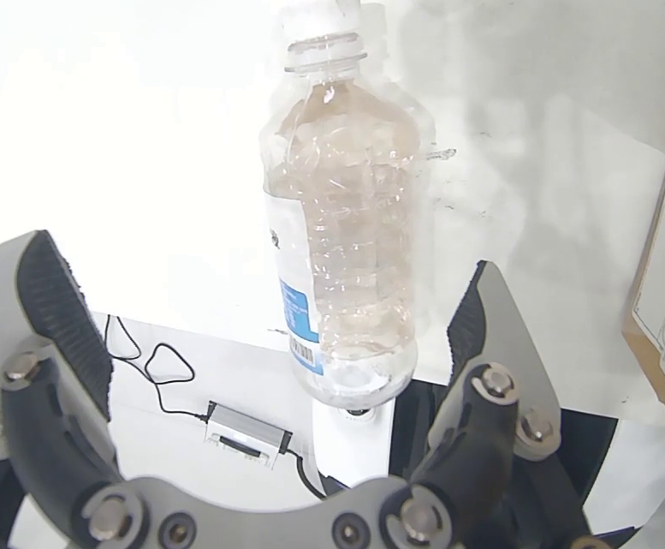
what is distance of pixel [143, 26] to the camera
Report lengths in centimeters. Depth: 18.3 centimetres.
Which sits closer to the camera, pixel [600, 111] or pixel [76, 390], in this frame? Pixel [76, 390] sits closer.
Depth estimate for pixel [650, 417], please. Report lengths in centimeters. Around 26.8 centimetres.
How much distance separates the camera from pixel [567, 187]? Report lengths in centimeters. That's 20.0 centimetres.
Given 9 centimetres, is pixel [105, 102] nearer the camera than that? nope
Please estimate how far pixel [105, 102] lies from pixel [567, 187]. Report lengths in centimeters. approx 24.2 centimetres
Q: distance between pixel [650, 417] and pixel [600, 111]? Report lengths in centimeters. I'd say 19.3 centimetres.
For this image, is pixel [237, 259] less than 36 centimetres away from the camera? yep
